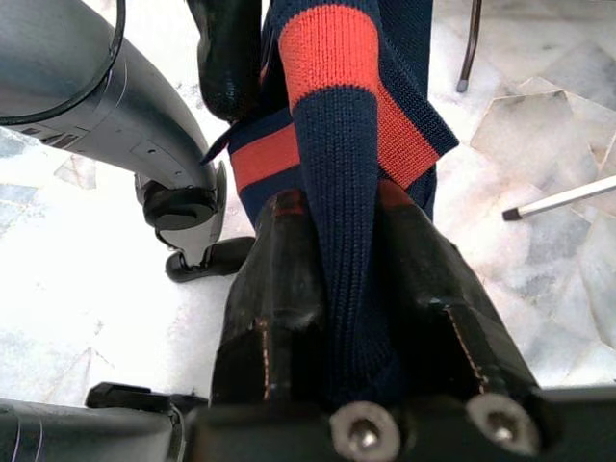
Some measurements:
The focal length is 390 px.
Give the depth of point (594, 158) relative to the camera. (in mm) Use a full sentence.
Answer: Along the camera's viewing axis, point (594, 158) is 890 mm out.
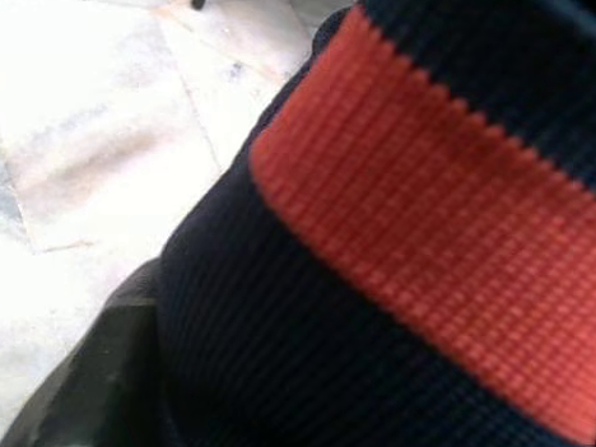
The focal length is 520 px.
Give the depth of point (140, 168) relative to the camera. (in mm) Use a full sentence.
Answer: Along the camera's viewing axis, point (140, 168) is 841 mm out.
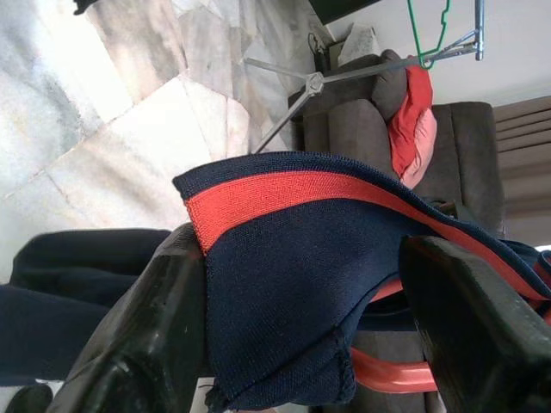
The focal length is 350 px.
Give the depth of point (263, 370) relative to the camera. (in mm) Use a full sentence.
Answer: Along the camera's viewing axis, point (263, 370) is 83 mm out.
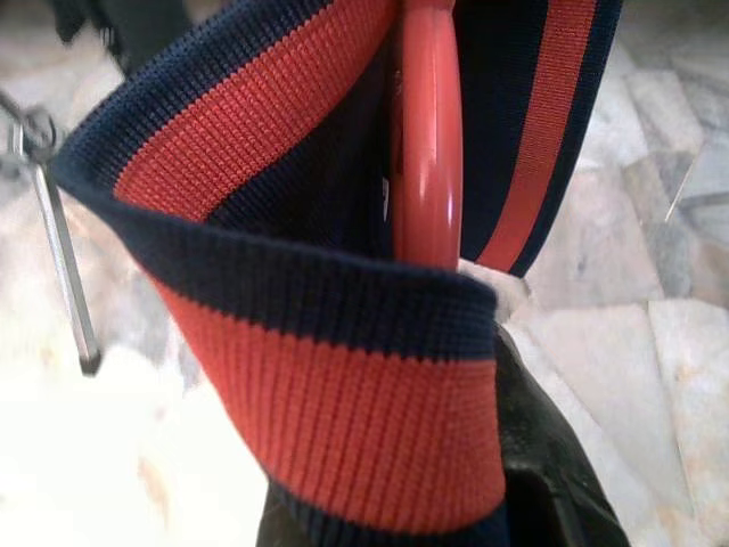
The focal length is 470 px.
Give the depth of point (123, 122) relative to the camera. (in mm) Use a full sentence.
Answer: Along the camera's viewing axis, point (123, 122) is 55 mm out.
